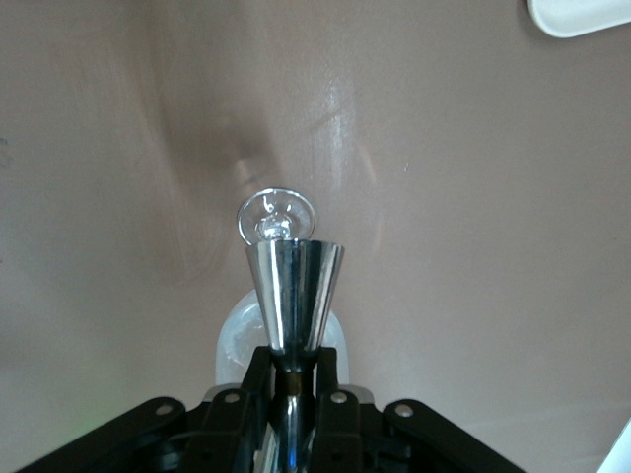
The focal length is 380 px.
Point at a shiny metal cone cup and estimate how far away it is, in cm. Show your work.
Pixel: (294, 271)
Endpoints: (295, 240), (295, 371)
Span in the image = 371 − 240 = 131 px
Physical span ≈ 5.0 cm
Distance = focal length × physical span / span in the image = 380 × 5.0 / 131 = 14.5 cm
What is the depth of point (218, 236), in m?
0.346
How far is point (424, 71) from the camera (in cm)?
27.8
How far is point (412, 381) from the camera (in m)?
0.525
